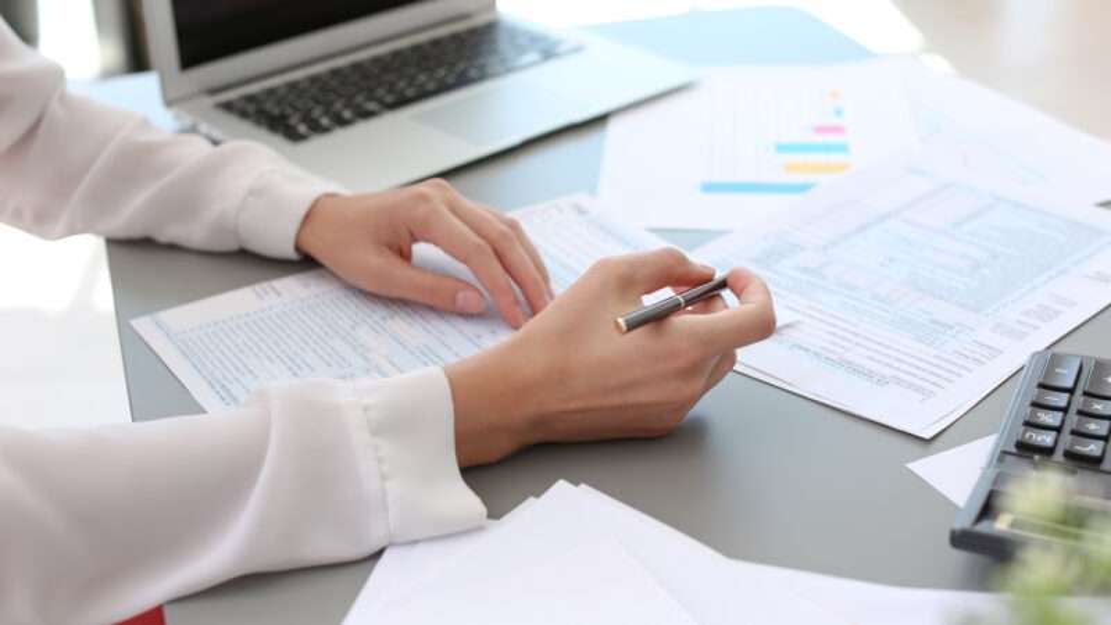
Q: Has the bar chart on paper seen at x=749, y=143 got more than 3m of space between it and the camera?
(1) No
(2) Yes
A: 1
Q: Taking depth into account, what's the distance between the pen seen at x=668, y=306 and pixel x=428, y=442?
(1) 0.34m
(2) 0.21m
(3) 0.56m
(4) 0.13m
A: 4
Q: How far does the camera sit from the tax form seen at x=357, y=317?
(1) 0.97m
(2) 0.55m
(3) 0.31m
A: 1
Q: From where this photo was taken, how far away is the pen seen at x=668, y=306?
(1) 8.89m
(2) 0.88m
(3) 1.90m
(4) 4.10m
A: 2
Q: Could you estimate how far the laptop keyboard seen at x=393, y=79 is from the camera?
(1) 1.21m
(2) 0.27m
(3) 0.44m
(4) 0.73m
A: 1
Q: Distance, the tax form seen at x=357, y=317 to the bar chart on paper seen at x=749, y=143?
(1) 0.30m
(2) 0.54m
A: 1
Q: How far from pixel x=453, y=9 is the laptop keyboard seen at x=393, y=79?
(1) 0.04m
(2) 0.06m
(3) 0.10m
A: 3
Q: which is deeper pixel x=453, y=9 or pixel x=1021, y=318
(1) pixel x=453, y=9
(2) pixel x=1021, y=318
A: 1
